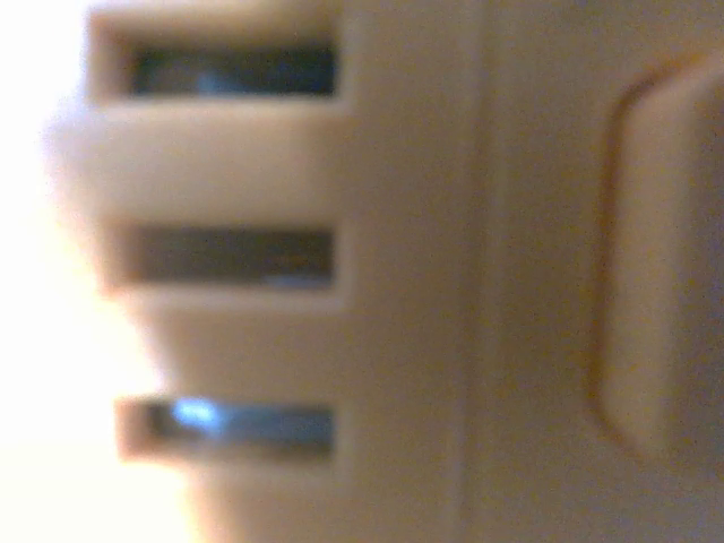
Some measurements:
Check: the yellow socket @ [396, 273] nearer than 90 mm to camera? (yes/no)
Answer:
yes
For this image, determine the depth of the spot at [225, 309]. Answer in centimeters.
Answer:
around 4.9 cm
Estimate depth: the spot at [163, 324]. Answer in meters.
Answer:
around 0.049 m
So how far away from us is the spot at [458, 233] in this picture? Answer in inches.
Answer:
around 1.8 in
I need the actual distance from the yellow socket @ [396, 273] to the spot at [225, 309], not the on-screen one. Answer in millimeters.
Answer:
around 19 mm
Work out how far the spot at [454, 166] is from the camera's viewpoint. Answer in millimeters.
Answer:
around 46 mm
